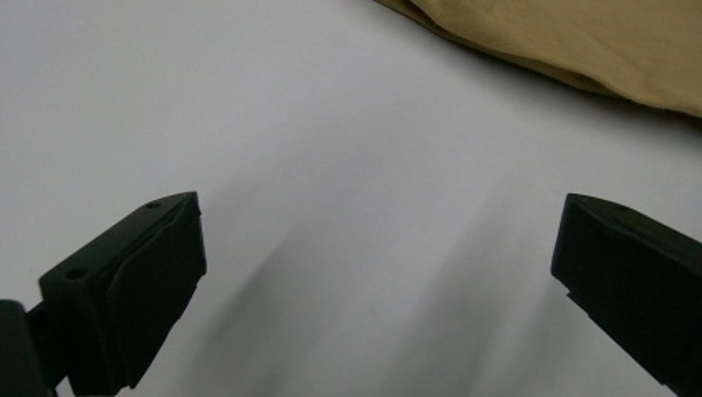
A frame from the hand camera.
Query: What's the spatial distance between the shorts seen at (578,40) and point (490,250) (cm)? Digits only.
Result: 12.1
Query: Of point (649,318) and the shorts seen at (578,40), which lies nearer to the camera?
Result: point (649,318)
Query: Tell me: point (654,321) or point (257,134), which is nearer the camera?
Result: point (654,321)
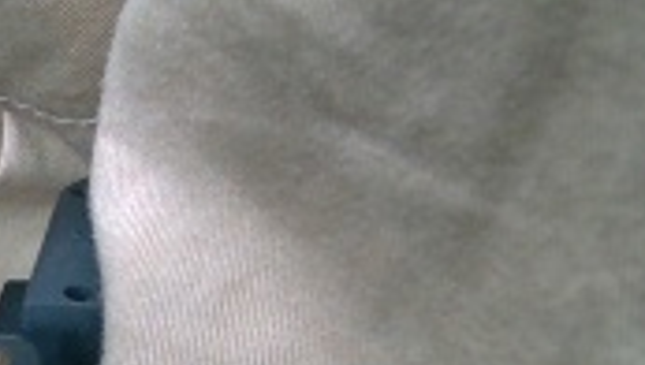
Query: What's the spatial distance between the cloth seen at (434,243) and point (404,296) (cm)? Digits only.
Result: 0.5
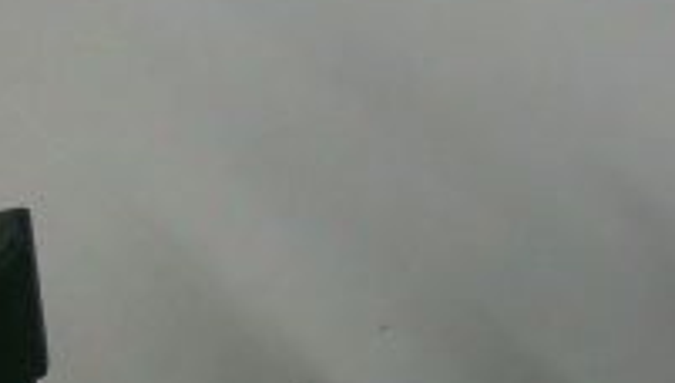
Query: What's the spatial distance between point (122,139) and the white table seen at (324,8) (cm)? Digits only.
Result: 5.3
